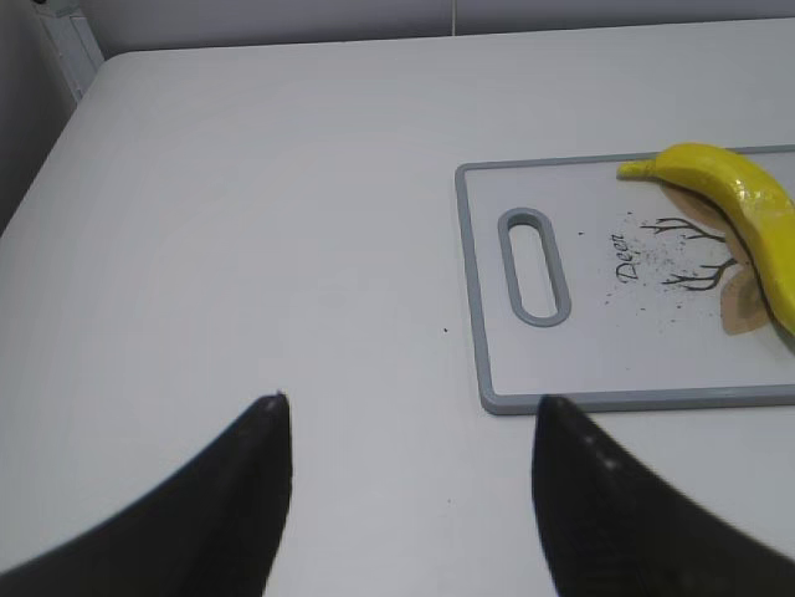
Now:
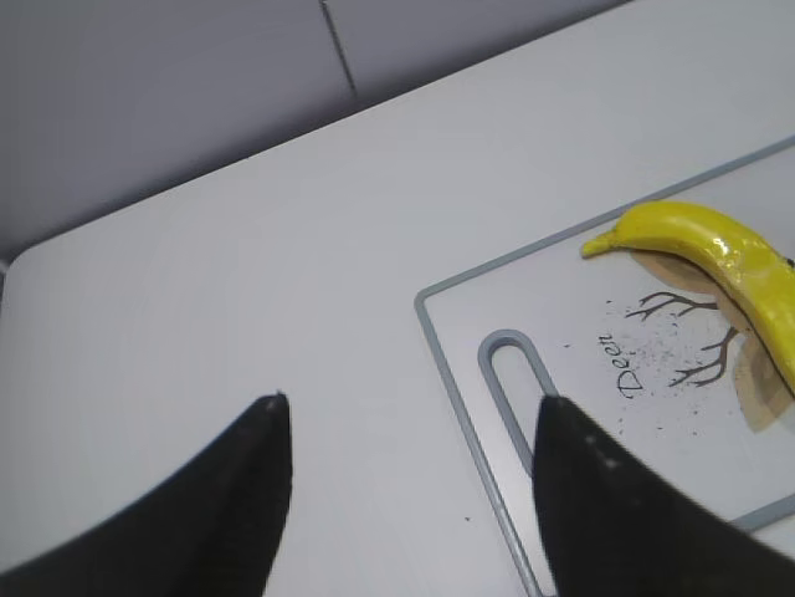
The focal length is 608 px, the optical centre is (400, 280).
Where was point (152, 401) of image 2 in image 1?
[196, 180]
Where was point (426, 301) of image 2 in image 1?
[467, 172]
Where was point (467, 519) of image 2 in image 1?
[445, 330]
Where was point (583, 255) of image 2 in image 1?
[618, 174]
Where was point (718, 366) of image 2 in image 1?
[711, 281]
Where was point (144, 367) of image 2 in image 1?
[198, 156]
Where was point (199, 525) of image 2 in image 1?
on the gripper
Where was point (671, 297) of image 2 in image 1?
[685, 224]
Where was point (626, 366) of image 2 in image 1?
[629, 260]
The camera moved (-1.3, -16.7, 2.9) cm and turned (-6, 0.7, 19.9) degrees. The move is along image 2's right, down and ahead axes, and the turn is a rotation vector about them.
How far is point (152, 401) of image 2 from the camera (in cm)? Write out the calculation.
In image 1: (196, 180)
Lens distortion: small
Corrected for the turn = (196, 180) rotated by (6, -0.7, -19.9) degrees = (151, 193)
Disparity in y = 193 - 401 = -208 px
Pixels from centre = 193 - 280 = -87 px
Depth = (focal length × move down - pixels from centre × move ahead) / disparity = (608 × (-16.7) - (-87) × 2.9) / (-208) = (-10153.6 - (-252.3)) / (-208) = -9901.3 / (-208) = 47.6 cm
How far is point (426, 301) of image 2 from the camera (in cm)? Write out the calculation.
In image 1: (467, 172)
Lens distortion: small
Corrected for the turn = (467, 172) rotated by (6, -0.7, -19.9) degrees = (408, 91)
Disparity in y = 91 - 301 = -210 px
Pixels from centre = 91 - 280 = -189 px
Depth = (focal length × move down - pixels from centre × move ahead) / disparity = (608 × (-16.7) - (-189) × 2.9) / (-210) = (-10153.6 - (-548.1)) / (-210) = -9605.5 / (-210) = 45.7 cm
